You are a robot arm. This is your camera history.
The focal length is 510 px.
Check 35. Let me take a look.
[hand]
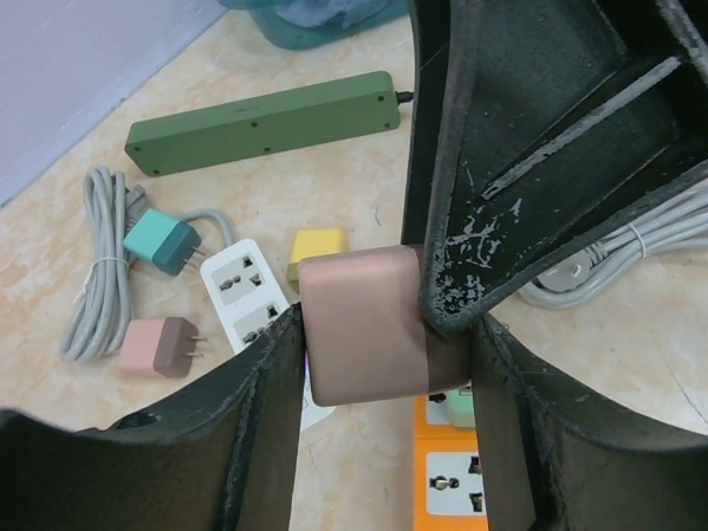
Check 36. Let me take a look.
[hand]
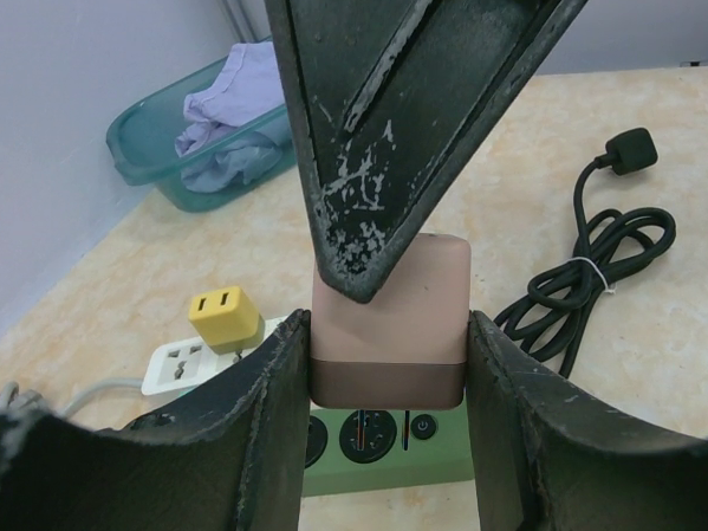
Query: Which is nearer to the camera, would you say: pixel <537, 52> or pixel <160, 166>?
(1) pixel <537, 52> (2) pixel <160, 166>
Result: (1)
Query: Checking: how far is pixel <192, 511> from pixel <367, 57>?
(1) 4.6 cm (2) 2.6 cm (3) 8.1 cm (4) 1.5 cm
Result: (3)
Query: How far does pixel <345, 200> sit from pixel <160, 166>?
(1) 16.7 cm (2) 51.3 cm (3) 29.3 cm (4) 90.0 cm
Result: (2)
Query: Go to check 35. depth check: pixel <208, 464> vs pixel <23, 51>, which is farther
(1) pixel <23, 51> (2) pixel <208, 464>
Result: (1)
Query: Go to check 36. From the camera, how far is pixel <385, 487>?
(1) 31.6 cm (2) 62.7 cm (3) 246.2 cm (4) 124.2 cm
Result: (1)
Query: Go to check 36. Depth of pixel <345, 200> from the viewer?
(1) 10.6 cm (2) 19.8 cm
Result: (1)
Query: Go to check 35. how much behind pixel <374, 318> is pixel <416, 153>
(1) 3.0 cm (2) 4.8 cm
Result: (1)
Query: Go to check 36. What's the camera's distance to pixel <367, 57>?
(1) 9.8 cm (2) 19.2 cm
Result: (1)
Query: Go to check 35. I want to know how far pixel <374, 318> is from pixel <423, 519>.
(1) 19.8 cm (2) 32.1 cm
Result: (1)
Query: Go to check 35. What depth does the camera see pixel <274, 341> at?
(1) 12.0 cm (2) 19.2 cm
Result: (1)
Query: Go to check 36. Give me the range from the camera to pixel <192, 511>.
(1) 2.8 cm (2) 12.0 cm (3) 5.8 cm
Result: (3)
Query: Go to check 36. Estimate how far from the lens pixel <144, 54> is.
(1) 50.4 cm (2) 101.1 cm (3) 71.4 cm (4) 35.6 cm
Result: (3)
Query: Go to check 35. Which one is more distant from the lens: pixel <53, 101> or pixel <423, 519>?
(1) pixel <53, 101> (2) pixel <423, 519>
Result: (1)
